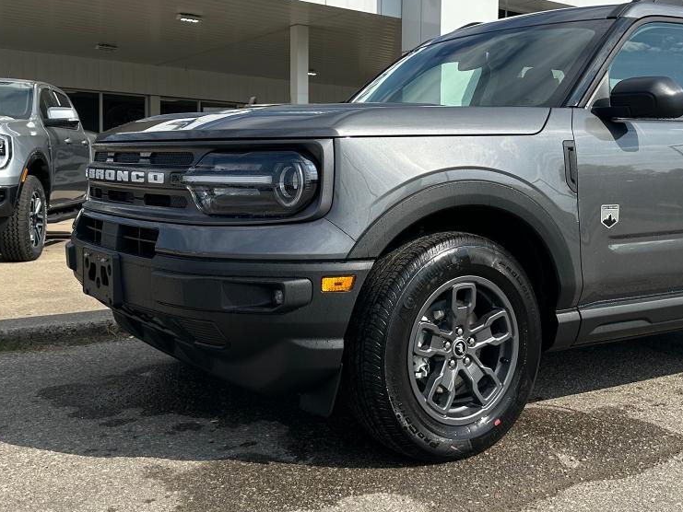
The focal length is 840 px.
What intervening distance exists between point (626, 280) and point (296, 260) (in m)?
1.53

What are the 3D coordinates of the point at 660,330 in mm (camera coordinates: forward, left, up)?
(3702, -1401, -324)

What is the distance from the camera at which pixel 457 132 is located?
9.94 ft

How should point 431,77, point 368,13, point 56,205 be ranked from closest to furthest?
point 431,77, point 56,205, point 368,13

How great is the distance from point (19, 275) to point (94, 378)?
3.19 m

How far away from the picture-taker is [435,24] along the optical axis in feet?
52.4

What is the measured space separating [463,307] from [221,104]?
23.9 m

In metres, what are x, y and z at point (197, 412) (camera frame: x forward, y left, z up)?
(3.64, 0.61, -0.66)

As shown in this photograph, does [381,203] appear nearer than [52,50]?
Yes

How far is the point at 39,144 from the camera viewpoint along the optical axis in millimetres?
8045

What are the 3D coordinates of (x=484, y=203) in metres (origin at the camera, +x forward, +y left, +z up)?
(3.04, -0.52, 0.19)

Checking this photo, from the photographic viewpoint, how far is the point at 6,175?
722cm

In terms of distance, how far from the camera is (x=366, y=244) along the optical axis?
9.25ft

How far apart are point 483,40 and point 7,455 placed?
281 centimetres

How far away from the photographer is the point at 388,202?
2851mm

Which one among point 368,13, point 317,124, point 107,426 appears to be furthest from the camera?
point 368,13

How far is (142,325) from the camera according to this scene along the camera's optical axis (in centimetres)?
332

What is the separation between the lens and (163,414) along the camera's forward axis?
3611 millimetres

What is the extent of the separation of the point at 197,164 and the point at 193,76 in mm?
23104

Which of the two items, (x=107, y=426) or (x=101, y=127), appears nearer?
(x=107, y=426)

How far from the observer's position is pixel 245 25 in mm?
17892

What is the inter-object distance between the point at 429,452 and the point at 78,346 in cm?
264
